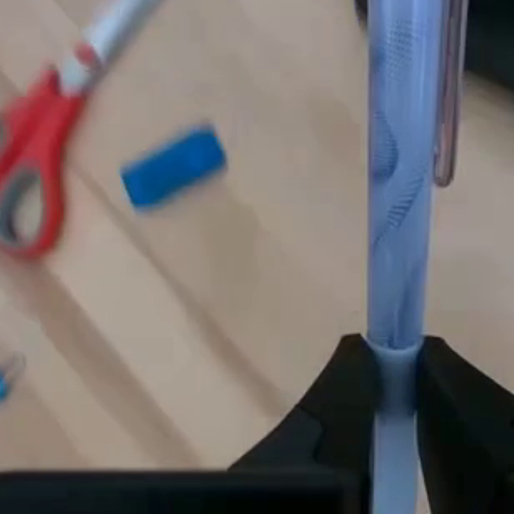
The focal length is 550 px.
the tiny blue eraser at column 187, row 161 z-depth (m):
0.257
width of the tiny blue eraser at column 187, row 161 in scene (m):
0.022
d(the tiny blue eraser at column 187, row 161, the red-handled scissors at column 5, row 162) (m):
0.094
